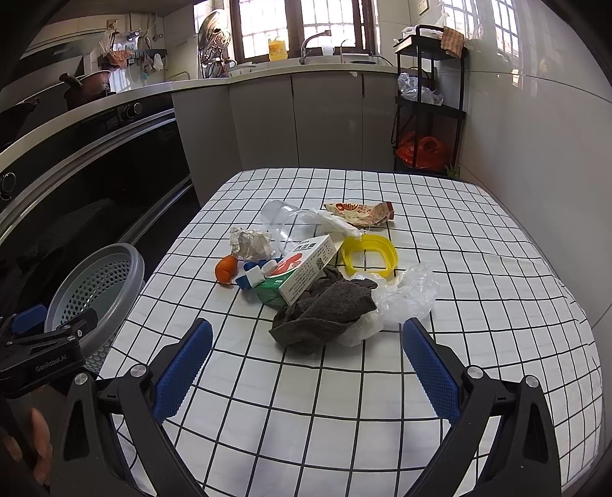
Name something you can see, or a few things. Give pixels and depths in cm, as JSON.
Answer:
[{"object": "cup", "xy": [287, 226], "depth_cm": 39.3}, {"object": "rag", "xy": [325, 314], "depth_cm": 19.5}, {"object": "carton", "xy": [302, 273], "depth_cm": 25.5}, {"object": "bag", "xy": [406, 294], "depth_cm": 21.9}, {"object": "smooth checked cloth", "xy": [344, 382], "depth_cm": 19.4}]

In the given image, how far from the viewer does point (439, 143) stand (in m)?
0.73

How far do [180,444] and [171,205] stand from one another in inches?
32.10

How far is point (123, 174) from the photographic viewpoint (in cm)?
50.5

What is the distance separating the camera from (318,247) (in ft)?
0.90

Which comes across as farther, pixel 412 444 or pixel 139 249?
pixel 139 249

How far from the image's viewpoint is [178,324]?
0.26 m

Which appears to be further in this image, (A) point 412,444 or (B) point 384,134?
(B) point 384,134

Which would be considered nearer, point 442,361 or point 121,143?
point 442,361

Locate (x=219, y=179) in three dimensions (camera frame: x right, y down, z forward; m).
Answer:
(-0.444, -0.416, 1.089)

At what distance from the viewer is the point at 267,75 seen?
920mm

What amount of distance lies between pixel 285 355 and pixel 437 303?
0.605 ft

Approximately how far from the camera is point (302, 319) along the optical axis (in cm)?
19.7

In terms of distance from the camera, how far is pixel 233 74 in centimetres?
118.7

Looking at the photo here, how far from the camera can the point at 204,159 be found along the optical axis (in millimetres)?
925

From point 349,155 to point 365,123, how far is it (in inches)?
8.20

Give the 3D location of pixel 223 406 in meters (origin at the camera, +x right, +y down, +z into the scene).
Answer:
(-0.078, 0.136, 0.180)

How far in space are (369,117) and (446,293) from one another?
1098mm
